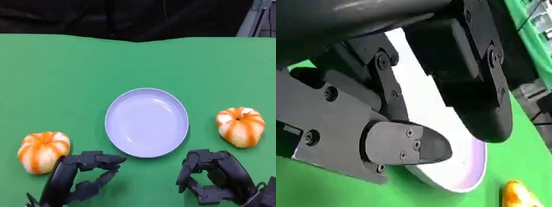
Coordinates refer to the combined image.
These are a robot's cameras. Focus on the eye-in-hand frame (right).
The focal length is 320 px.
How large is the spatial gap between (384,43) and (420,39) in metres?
0.036

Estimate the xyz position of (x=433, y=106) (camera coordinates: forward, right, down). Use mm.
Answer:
(358, 22, 4)

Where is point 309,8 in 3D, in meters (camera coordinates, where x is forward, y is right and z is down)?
(0.062, -0.020, -0.018)

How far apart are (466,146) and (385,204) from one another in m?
0.159

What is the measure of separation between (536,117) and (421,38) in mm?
3386

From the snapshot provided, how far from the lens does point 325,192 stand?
202 mm

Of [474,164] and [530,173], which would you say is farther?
[530,173]

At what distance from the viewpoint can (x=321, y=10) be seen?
0.209 ft

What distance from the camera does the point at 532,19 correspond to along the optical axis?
95.9cm

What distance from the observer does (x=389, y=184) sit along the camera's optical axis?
0.820 feet

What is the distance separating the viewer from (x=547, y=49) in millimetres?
1002

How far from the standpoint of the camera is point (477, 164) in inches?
13.77

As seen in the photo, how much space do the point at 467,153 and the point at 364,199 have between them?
0.171 metres

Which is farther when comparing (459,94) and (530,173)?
(530,173)

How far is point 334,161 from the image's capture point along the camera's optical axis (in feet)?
0.329

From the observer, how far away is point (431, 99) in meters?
0.362

